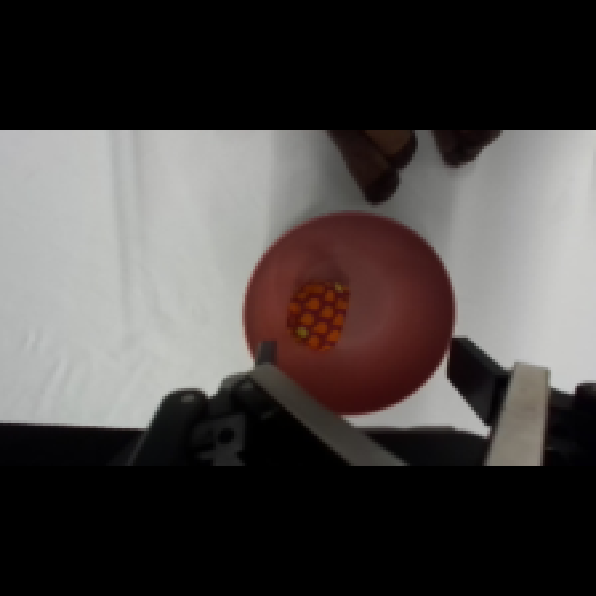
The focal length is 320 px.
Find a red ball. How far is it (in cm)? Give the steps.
Pixel: (317, 312)
Opposite edges: (317, 280), (317, 349)
Span in the image = 349 - 280 = 69 px
Real span ≈ 6.5 cm
Distance from the camera = focal length * real span / span in the image = 320 * 6.5 / 69 = 30.1 cm
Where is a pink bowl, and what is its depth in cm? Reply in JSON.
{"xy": [400, 286], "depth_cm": 30.2}
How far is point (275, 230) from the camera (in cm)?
30.9
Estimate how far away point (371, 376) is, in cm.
31.4
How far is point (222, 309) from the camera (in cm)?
32.9
